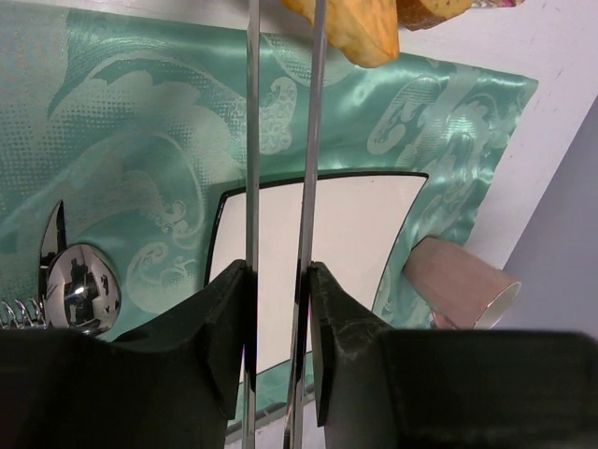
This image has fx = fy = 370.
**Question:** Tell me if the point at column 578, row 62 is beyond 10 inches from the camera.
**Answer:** yes

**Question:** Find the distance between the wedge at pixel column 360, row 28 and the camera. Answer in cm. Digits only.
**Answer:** 17.8

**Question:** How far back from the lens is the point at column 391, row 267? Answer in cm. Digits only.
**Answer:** 43.1

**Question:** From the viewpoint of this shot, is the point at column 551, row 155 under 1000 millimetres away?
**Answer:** yes

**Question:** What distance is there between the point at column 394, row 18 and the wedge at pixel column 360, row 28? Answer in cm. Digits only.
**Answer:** 2.9

